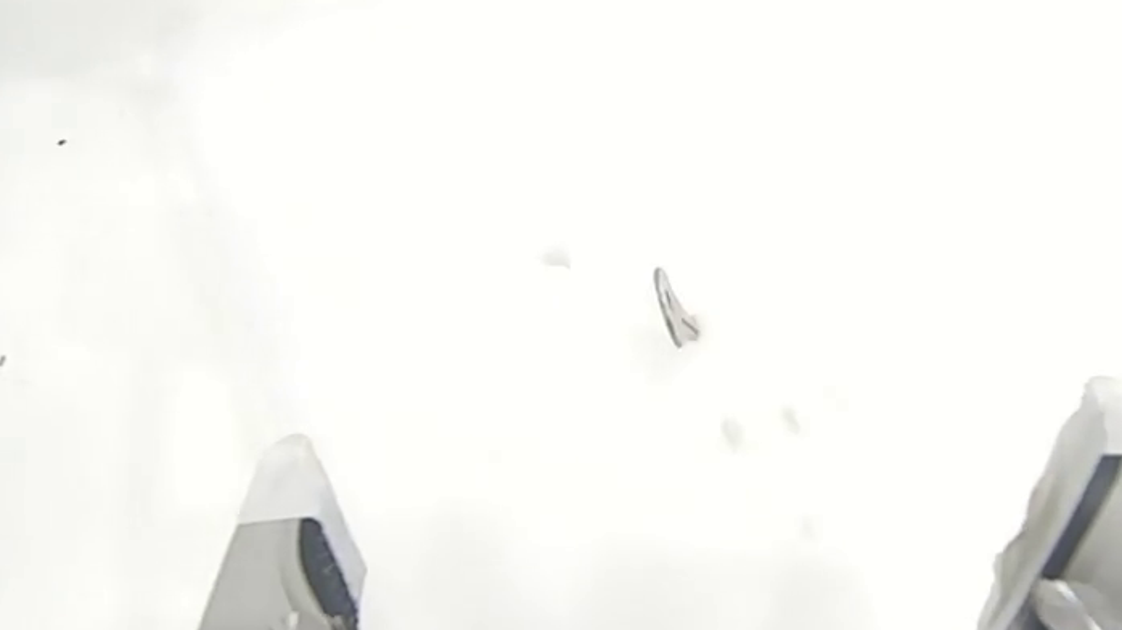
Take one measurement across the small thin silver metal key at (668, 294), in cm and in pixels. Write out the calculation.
Physical size ~ 2.3 cm
Opposite edges: (656, 267), (690, 343)
Apparent size = sqrt((690 - 656)**2 + (343 - 267)**2) = 83 px
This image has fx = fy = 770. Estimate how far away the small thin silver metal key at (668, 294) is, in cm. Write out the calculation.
Distance = focal length * physical size / apparent size = 770 * 2.3 / 83 = 21.3 cm
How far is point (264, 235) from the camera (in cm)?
19.2
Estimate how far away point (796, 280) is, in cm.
21.7
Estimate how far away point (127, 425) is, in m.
0.171
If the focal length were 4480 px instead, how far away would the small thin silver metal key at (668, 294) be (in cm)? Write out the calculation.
Distance = focal length * physical size / apparent size = 4480 * 2.3 / 83 = 124.1 cm
